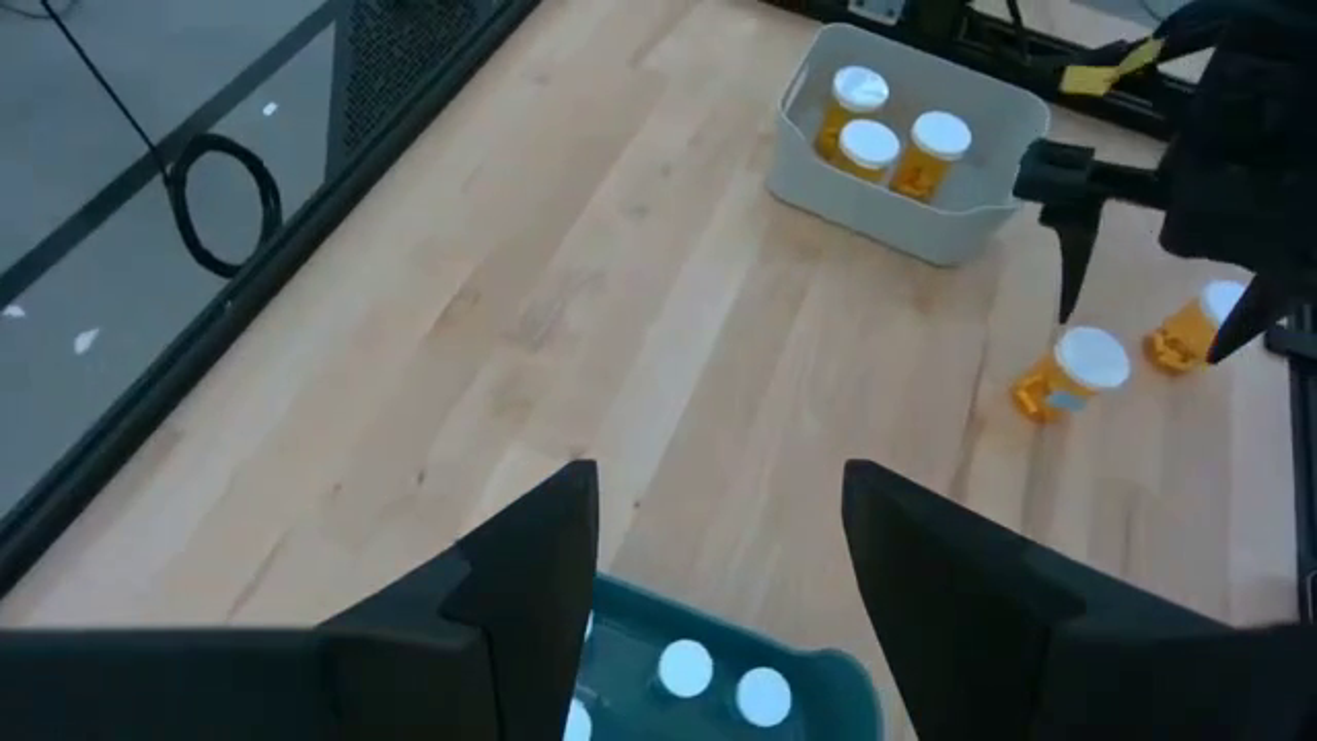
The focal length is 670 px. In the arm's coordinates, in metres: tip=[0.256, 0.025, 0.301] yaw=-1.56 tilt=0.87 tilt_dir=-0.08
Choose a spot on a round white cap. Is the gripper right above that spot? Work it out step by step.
Round white cap: at (1091, 353)
Spot straight below the gripper: (622, 678)
Gap right in the image ≈ 0.296 m
Gap up in the image ≈ 0.191 m
Image right, in the arm's axes = (cos(yaw), sin(yaw)) = (cos(-1.56), sin(-1.56)) = (0.011, -1.000)
Image up, in the arm's axes = (-sin(yaw), cos(yaw)) = (1.000, 0.011)
Move = gap right × image right + gap up × image up = 0.296 × (0.011, -1.000) + 0.191 × (1.000, 0.011) = (0.194, -0.294) m
Goal = tip + move = (0.256, 0.025) + (0.194, -0.294) = (0.450, -0.269) m
Distance to move = √(0.194² + (-0.294)²) = 0.352 m
Lined up (within 0.02 m)? 0.352 ≥ 0.02, so no
